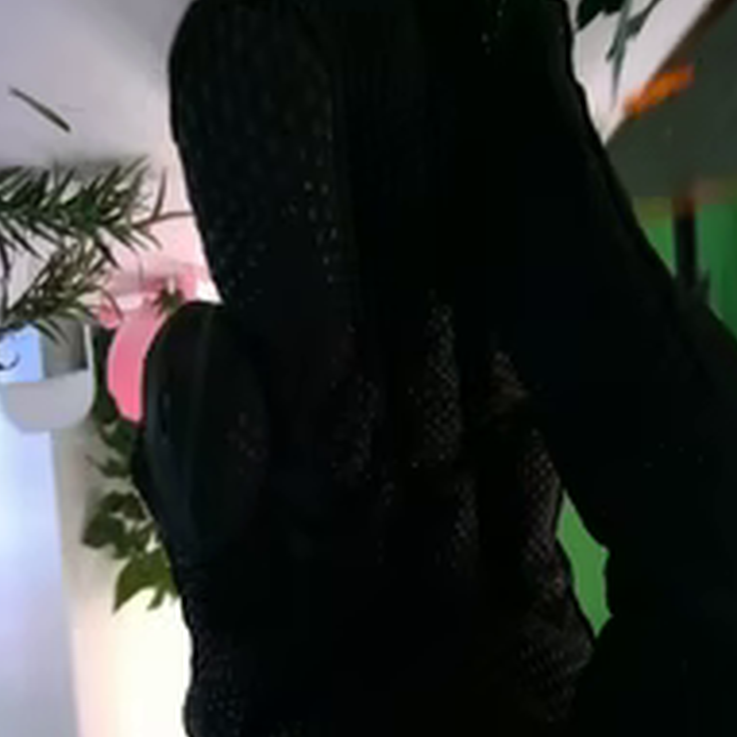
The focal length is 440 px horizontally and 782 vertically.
As far as I can tell, the point at (140, 549) is 3.11 m from the camera.
The point at (32, 511) is at a depth of 2.63 m.
The real-world distance between the point at (121, 545) and the point at (52, 646) is approximately 0.48 m.
The range from the camera to the point at (121, 545) is 2.98 m.
